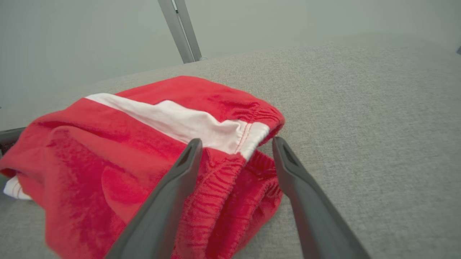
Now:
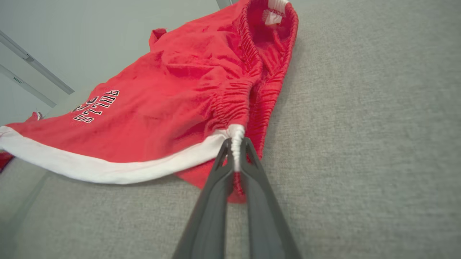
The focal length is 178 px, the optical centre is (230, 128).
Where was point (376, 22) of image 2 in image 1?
[286, 84]
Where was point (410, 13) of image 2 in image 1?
[310, 79]
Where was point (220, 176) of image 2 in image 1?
on the gripper
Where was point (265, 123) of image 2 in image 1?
moved
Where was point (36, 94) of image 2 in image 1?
out of view
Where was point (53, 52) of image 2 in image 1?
out of view
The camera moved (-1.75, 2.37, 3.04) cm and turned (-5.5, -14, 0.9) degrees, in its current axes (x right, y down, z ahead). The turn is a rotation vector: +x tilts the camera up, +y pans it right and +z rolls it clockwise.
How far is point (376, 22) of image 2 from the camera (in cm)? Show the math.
In image 1: (286, 84)
Lens distortion: too large to triangulate
Depth by eye ≈ 16.1 cm
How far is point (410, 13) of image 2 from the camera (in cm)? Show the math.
In image 1: (310, 79)
Lens distortion: too large to triangulate
Depth by eye ≈ 15.3 cm
